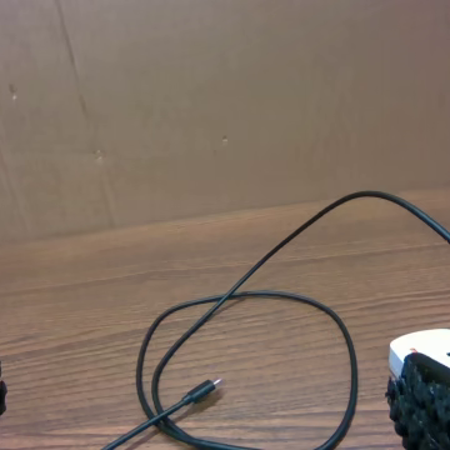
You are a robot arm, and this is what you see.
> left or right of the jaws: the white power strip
Right
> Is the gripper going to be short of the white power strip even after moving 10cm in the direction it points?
Yes
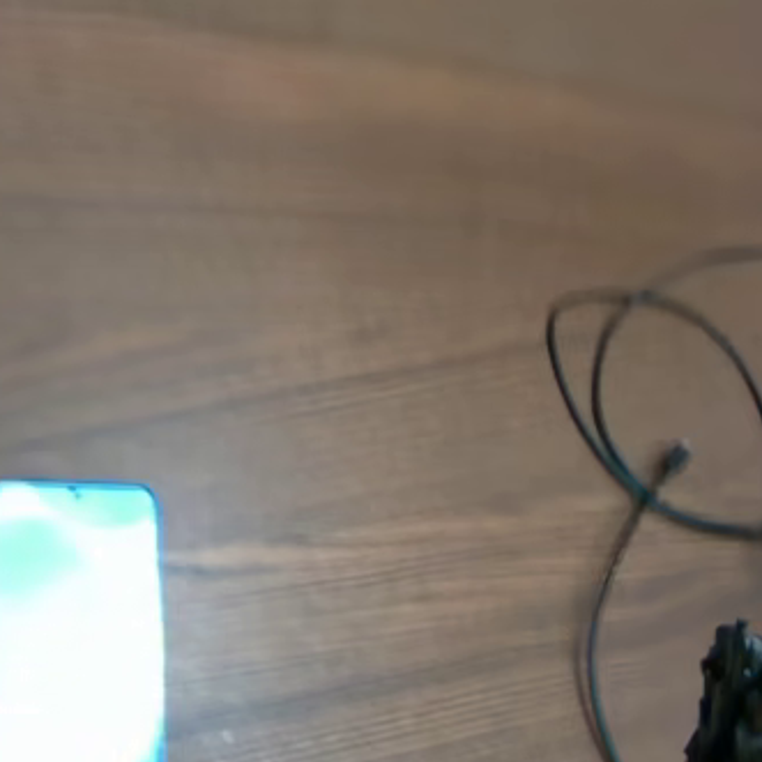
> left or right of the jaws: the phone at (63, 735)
Left
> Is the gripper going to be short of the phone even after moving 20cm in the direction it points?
No
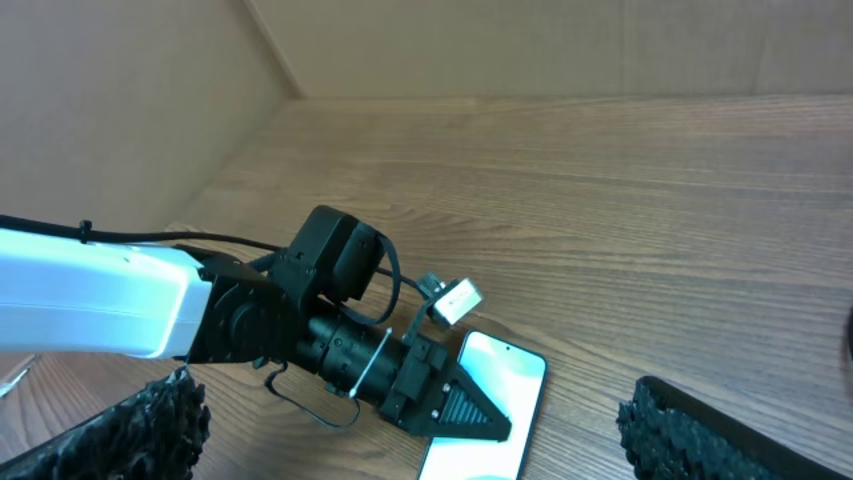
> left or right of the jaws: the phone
Right
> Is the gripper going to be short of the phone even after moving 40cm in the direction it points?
No
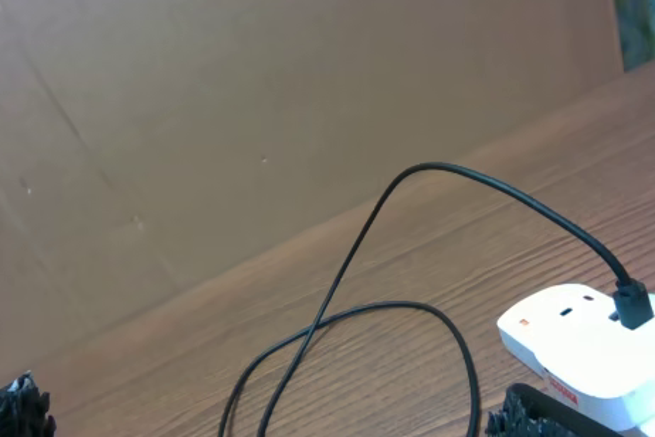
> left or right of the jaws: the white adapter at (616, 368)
Right
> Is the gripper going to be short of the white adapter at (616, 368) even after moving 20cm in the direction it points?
No
